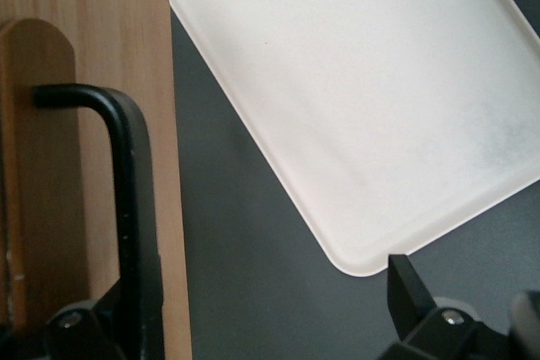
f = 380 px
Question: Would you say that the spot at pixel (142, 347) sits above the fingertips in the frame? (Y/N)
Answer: N

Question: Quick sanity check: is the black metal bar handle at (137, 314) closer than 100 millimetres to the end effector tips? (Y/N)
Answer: Y

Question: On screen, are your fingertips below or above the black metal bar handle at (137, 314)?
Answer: above

